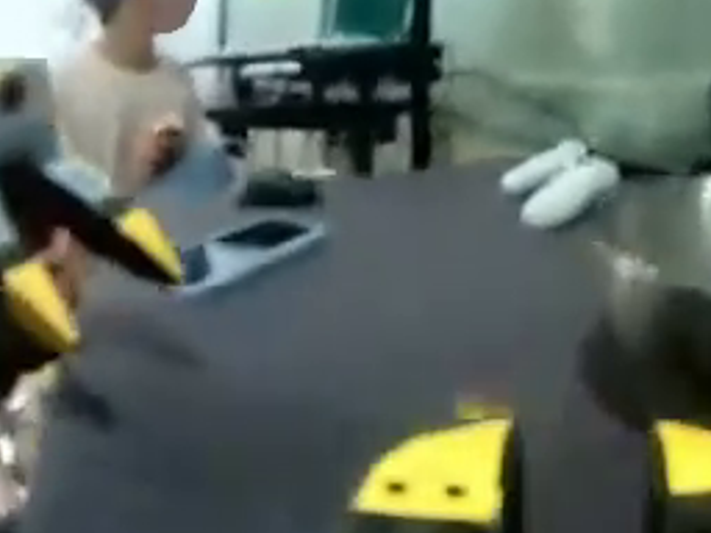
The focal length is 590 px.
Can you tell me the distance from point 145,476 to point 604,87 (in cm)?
90.8

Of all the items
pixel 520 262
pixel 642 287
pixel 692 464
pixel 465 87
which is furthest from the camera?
pixel 465 87

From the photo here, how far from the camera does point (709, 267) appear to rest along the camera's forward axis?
280 mm

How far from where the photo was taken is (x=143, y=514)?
0.218 m

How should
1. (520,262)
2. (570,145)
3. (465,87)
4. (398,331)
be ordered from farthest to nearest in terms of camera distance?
(465,87), (570,145), (520,262), (398,331)

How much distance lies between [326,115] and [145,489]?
65.31 inches

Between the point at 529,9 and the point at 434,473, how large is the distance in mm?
1174

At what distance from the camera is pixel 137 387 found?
30.9 cm

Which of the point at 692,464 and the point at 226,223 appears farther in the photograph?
the point at 226,223

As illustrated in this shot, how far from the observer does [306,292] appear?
41.8cm

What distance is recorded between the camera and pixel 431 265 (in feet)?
1.497

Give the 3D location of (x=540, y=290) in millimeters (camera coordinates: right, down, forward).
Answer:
(127, 18, 393)

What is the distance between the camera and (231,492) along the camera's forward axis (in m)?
0.232

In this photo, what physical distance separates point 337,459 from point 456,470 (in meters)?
0.169

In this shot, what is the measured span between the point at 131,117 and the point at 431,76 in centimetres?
70.4

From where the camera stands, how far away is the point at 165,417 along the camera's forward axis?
0.282 m

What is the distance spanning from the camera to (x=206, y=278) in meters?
0.431

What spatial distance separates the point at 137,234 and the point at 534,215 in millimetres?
348

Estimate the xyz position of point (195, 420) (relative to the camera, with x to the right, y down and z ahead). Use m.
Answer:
(-0.085, 0.077, 0.281)

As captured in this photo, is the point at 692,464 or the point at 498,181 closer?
the point at 692,464

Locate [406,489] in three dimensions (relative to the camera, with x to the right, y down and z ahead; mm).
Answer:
(5, 34, 86)

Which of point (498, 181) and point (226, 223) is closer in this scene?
point (226, 223)

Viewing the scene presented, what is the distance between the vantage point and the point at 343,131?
188.8cm
